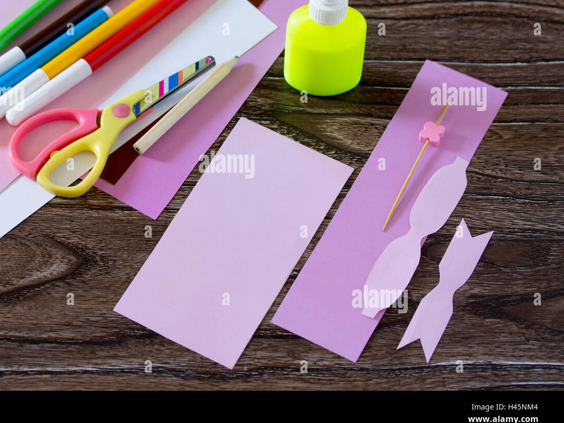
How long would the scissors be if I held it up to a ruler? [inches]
About 4.7 inches, I think.
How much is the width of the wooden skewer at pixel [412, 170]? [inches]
Around 0.1 inches across.
